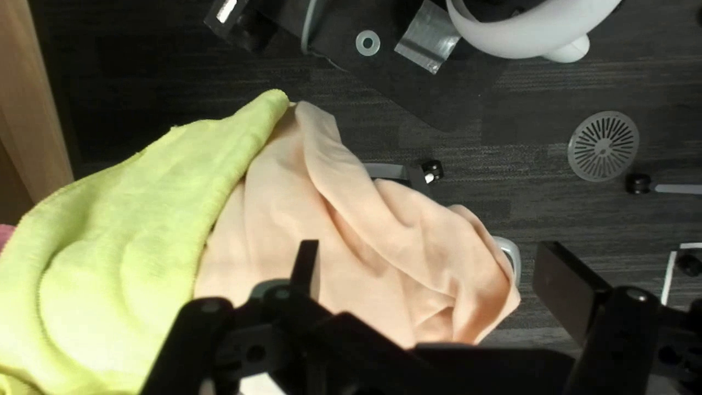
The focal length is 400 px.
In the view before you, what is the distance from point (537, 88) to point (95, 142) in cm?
154.8

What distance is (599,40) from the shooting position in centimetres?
134.0

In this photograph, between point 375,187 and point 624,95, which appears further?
point 624,95

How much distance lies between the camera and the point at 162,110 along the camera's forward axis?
4.537 ft

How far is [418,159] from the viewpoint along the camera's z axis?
1.450 meters

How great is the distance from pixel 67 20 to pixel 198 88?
44.9cm

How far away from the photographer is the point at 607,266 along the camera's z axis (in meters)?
1.582

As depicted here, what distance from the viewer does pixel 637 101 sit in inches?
55.16

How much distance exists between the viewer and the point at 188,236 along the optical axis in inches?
9.54

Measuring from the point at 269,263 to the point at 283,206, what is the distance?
0.035 meters

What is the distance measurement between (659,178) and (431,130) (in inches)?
34.05

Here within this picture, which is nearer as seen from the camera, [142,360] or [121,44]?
[142,360]

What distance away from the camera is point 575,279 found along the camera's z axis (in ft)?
0.434

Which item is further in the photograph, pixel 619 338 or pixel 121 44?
pixel 121 44

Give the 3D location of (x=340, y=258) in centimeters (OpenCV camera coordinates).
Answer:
(-0.7, 3.3, 22.5)

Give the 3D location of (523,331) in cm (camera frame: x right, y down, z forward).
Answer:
(65.3, 50.0, 153.4)

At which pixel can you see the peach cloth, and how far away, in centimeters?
(372, 236), 22.4 centimeters

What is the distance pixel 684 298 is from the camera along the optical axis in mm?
1638
